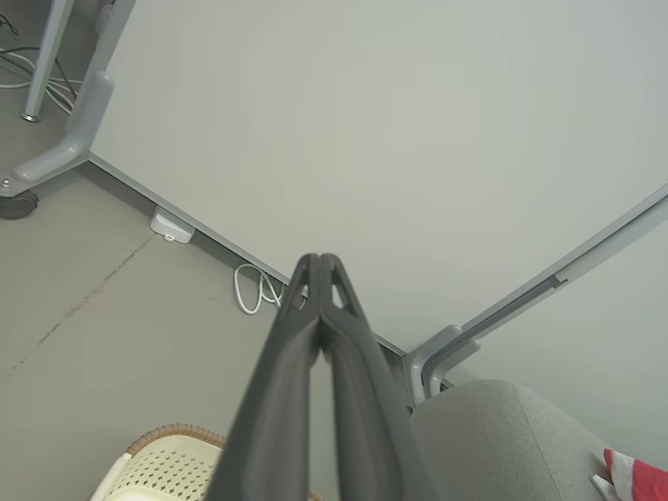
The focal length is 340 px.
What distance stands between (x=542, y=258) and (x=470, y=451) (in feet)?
1.468

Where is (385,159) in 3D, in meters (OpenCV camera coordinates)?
(0.102, -0.177, 0.661)

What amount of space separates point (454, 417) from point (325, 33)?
72.1cm

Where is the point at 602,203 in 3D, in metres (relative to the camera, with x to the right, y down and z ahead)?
(0.550, -0.096, 0.688)

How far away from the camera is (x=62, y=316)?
524mm

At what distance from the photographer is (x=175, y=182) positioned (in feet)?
2.326

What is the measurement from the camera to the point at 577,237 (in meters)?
0.735

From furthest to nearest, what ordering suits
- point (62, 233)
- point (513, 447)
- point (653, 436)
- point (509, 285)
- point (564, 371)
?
point (653, 436), point (564, 371), point (509, 285), point (62, 233), point (513, 447)

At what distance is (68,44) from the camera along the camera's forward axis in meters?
0.974

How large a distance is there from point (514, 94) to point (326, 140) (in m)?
0.341

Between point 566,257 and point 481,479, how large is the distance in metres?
0.506

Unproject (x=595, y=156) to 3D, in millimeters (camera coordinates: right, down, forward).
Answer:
(500, -180, 636)

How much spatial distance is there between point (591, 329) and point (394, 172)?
2.227ft

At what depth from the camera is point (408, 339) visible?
3.062 ft

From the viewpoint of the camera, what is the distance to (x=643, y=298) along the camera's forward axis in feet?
2.650

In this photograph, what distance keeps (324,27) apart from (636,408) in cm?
136.6

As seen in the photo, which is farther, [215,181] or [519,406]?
[215,181]

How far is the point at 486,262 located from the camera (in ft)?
2.571

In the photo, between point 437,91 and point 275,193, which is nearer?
point 437,91

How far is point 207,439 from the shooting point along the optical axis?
15.92 inches

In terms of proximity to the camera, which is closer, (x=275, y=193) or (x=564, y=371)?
(x=275, y=193)

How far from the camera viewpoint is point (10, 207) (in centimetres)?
54.7

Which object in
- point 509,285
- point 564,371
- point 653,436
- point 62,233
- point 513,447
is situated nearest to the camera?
point 513,447
